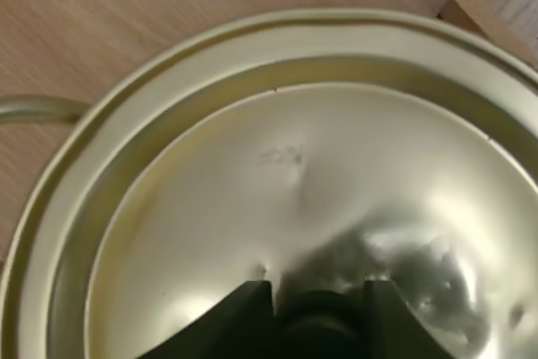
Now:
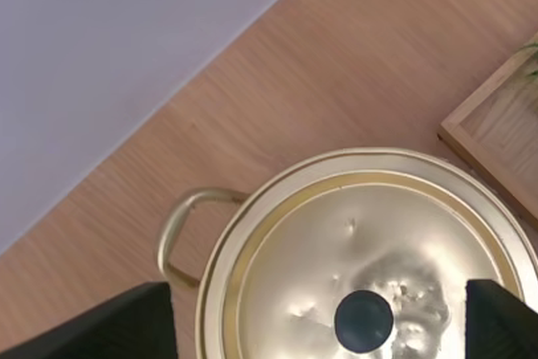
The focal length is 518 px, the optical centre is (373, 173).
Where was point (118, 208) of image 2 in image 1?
out of view
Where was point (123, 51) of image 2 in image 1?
out of view
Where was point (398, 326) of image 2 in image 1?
hidden
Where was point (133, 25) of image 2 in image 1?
out of view
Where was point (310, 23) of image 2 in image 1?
out of view
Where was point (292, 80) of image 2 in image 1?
out of view
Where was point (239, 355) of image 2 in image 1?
out of view
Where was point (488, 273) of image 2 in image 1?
out of view
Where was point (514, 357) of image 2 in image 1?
on the gripper
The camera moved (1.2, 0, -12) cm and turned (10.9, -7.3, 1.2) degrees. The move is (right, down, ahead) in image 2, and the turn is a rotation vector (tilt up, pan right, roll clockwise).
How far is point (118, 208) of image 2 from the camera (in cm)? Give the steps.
In image 1: out of view, so can't triangulate
Depth by eye ≈ 34.4 cm
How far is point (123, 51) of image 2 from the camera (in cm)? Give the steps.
In image 1: out of view, so can't triangulate
Depth by eye ≈ 29.0 cm
